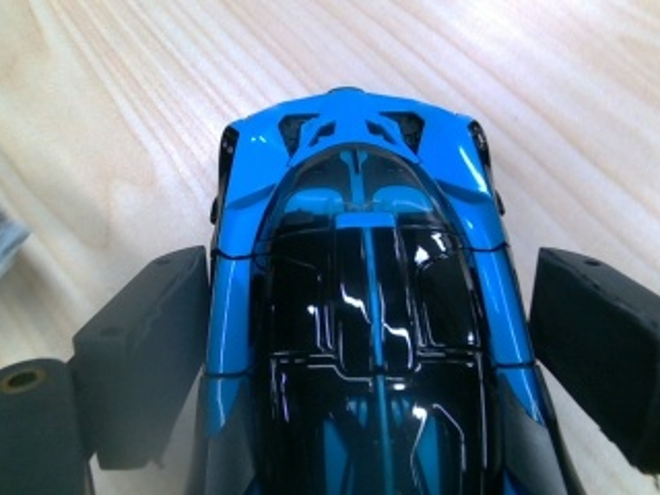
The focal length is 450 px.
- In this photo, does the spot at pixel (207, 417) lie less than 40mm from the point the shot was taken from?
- no
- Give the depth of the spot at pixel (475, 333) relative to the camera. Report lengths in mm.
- 74mm from the camera.
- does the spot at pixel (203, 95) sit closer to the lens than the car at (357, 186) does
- no
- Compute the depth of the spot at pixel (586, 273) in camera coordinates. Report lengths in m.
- 0.079m.
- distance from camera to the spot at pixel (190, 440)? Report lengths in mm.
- Close to 92mm.
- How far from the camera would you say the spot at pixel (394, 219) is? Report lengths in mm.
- It's roughly 80mm from the lens.
